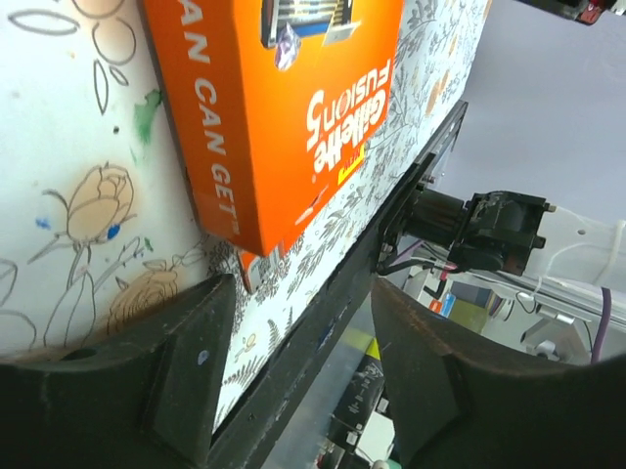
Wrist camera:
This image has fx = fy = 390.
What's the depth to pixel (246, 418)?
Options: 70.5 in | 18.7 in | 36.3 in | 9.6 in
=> 9.6 in
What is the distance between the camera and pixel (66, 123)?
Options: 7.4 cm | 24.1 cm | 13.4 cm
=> 7.4 cm
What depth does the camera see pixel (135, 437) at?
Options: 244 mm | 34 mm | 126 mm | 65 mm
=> 65 mm
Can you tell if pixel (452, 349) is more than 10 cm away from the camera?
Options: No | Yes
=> No
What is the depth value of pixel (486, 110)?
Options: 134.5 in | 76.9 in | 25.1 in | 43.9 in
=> 25.1 in
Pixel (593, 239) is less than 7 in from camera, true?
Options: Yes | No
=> No
